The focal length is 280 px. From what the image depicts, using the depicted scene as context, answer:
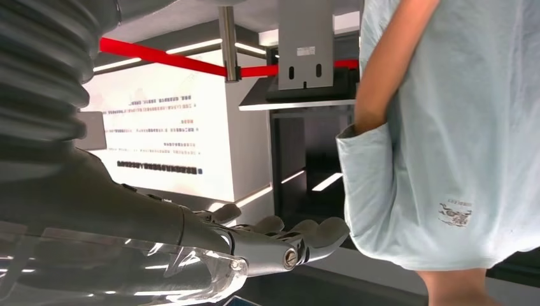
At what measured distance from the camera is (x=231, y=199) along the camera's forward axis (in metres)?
2.946

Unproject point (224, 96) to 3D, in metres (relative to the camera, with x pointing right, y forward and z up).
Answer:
(-0.458, 2.809, 0.615)

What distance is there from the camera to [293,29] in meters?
1.001

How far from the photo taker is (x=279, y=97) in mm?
1015

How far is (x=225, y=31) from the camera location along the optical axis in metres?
1.336

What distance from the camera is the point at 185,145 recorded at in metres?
3.039

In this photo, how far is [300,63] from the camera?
997mm

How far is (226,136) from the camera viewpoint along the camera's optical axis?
286.4 centimetres

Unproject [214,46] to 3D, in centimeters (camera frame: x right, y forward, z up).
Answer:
(-56.7, 281.8, 113.8)

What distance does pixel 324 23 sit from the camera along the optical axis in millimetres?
974

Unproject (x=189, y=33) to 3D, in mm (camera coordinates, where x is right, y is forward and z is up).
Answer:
(-845, 2889, 1304)

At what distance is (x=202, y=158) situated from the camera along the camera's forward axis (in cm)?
299.0
